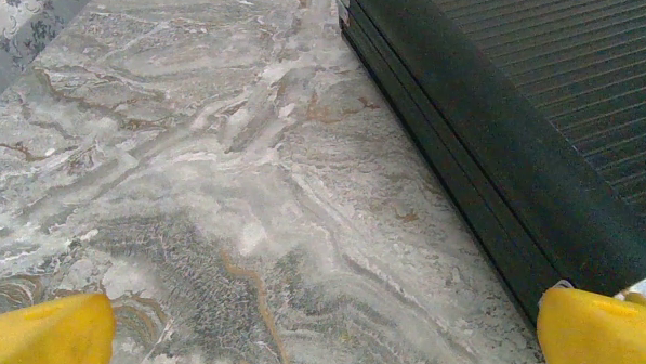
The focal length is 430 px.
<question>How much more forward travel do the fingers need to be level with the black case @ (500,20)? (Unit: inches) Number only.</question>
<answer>3.5</answer>
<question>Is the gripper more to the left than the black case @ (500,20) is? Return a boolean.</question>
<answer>true</answer>
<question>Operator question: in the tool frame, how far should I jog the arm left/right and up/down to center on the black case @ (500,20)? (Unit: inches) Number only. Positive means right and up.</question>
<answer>[2.5, 2.0]</answer>
